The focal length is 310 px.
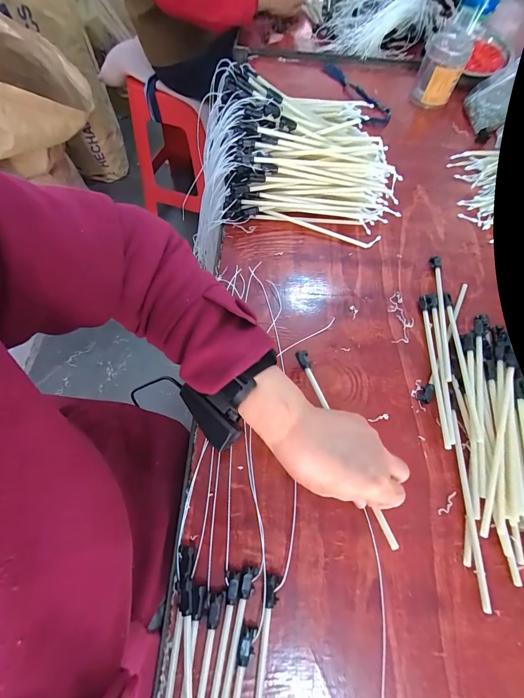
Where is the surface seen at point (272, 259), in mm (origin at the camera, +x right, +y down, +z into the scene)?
(15, -128, 438)

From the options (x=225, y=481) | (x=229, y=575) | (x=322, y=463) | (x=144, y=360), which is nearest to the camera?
(x=322, y=463)

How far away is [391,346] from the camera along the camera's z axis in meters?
0.386

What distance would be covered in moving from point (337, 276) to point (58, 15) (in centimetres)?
130.0

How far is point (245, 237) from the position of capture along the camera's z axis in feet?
1.488

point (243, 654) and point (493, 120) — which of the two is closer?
point (243, 654)

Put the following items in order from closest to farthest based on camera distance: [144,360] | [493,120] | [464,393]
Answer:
[464,393]
[493,120]
[144,360]

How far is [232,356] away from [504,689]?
348 millimetres

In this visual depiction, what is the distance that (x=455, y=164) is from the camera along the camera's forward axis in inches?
21.75

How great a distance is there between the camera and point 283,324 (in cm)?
39.2

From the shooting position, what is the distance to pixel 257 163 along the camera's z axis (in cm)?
41.7

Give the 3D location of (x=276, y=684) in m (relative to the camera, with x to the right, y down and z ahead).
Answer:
(0.011, 0.265, 0.242)

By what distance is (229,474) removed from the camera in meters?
0.309

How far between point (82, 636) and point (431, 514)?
29.9cm

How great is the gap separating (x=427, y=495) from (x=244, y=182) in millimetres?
437

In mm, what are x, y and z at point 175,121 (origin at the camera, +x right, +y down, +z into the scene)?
(-292, -773, 1038)

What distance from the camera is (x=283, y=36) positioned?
0.804 meters

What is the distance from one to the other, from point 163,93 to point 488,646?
135.2cm

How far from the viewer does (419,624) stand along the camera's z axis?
0.865 ft

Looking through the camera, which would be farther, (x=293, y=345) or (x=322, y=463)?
(x=293, y=345)

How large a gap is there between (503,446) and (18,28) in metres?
1.496

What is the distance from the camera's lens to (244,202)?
439mm

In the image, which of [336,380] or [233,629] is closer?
[233,629]
